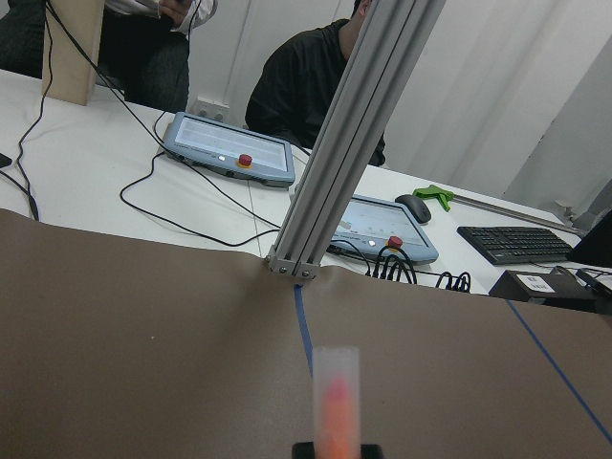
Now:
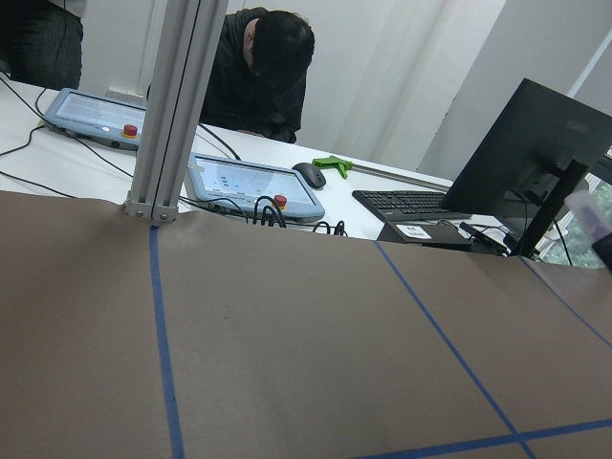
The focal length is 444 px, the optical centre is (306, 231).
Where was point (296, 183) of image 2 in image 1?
[405, 219]
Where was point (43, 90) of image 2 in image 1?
[161, 114]
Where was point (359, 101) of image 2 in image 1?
[443, 117]
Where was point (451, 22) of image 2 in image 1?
[555, 40]
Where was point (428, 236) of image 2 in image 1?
[551, 289]
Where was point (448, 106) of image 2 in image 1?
[545, 129]
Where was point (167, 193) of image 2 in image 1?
[312, 251]
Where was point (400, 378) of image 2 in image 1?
out of view
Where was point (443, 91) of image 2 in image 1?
[540, 112]
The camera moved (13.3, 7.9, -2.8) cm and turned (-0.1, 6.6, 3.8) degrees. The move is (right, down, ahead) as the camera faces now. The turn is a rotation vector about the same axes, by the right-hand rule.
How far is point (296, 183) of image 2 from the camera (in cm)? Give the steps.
In image 1: (405, 219)
Lens distortion: small
With the camera's turn undone = (405, 219) rotated by (0.1, -6.6, -3.8) degrees = (351, 214)
Disparity in x = 351 - 296 = 55 px
Pixels from centre = 351 - 306 = 45 px
Depth = (focal length × move right - pixels from centre × move ahead) / disparity = (444 × 13.3 - 45 × (-2.8)) / 55 = (5905.2 - (-126)) / 55 = 6031.2 / 55 = 109.7 cm
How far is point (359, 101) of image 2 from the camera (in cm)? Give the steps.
In image 1: (443, 117)
Lens distortion: small
With the camera's turn undone = (443, 117) rotated by (0.1, -6.6, -3.8) degrees = (381, 112)
Disparity in x = 381 - 359 = 22 px
Pixels from centre = 381 - 306 = 75 px
Depth = (focal length × move right - pixels from centre × move ahead) / disparity = (444 × 13.3 - 75 × (-2.8)) / 22 = (5905.2 - (-210)) / 22 = 6115.2 / 22 = 278.0 cm
